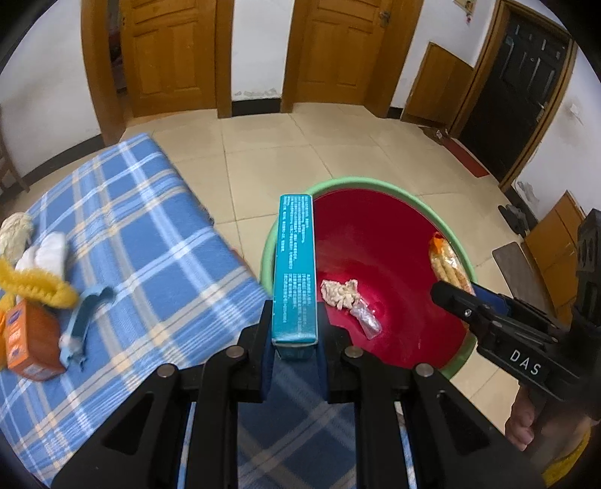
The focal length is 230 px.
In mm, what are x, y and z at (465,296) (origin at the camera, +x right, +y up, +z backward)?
(111, -32, -122)

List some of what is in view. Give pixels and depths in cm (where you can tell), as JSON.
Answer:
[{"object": "cream ball", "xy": [13, 230]}, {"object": "white wad", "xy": [49, 250]}, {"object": "blue plaid table", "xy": [143, 233], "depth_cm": 16.5}, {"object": "teal box", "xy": [294, 271], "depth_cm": 10.9}, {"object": "light-blue clip", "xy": [85, 312]}, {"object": "orange box", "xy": [28, 342]}]

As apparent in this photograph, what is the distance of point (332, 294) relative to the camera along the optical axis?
1.385ft

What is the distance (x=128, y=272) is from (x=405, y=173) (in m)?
1.444

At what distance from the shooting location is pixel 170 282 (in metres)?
0.145

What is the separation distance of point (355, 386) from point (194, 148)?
4.561 ft

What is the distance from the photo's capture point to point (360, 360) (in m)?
0.072

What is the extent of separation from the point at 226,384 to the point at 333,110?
2.018 meters

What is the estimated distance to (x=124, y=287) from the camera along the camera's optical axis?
0.136 meters

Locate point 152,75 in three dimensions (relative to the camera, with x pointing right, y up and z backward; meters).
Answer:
(-1.097, 1.303, -1.099)

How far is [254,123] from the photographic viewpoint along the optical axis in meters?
1.353

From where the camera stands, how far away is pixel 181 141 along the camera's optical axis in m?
1.177

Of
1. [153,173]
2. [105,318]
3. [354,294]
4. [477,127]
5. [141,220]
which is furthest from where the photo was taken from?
[477,127]

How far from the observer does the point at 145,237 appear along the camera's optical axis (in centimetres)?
16.3

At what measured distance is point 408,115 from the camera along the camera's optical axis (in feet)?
5.801

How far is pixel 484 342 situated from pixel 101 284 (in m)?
0.251

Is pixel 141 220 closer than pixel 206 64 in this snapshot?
Yes

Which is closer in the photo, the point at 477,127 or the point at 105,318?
the point at 105,318
